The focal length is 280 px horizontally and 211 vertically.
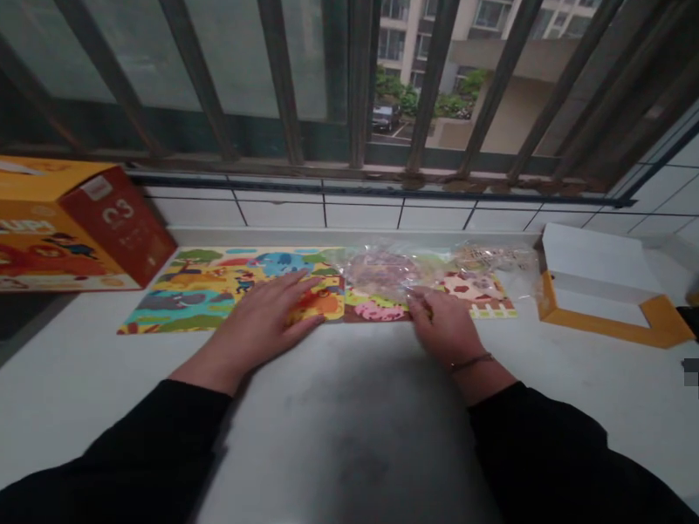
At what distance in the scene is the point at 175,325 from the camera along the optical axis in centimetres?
47.4

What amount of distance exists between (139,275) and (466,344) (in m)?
0.513

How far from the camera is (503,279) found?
0.527m

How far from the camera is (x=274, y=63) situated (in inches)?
13.79

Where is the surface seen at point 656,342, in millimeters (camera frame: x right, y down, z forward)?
(497, 179, 382)

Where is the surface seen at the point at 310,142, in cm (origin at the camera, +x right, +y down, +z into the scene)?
(-7.4, -31.5, 55.3)

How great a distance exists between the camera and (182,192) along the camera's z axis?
50.8cm

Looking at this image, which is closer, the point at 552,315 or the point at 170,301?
the point at 552,315

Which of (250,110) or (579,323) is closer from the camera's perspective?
(579,323)

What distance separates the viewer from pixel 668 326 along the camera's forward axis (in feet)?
1.294

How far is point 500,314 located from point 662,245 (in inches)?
22.96

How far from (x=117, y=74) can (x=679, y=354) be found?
0.947 m

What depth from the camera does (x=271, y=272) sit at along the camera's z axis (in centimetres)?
55.7

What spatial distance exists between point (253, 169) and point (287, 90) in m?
0.163

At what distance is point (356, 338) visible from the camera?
1.434 ft

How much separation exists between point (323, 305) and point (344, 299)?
0.036 m

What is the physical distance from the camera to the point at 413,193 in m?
0.497

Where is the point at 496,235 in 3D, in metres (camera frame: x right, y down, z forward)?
(0.331, -0.079, 0.576)

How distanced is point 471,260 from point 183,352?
510 mm

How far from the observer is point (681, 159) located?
1.281 feet
